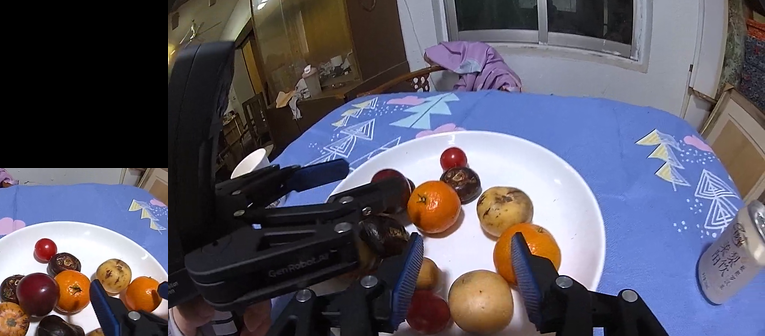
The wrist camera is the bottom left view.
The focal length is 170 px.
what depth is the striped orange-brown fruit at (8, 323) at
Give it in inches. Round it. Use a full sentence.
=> Looking through the camera, the striped orange-brown fruit at (8, 323) is about 5 inches away.
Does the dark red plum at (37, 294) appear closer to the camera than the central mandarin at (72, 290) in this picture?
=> Yes
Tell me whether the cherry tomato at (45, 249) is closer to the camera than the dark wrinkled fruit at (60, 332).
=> No
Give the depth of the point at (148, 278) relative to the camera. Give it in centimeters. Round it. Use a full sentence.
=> The point at (148, 278) sits 19 centimeters from the camera.
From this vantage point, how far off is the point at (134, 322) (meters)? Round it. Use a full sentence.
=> The estimated depth of the point at (134, 322) from the camera is 0.08 meters.
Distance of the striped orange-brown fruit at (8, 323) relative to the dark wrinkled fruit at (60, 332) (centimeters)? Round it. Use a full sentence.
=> Measured point to point, the dark wrinkled fruit at (60, 332) and the striped orange-brown fruit at (8, 323) are 4 centimeters apart.
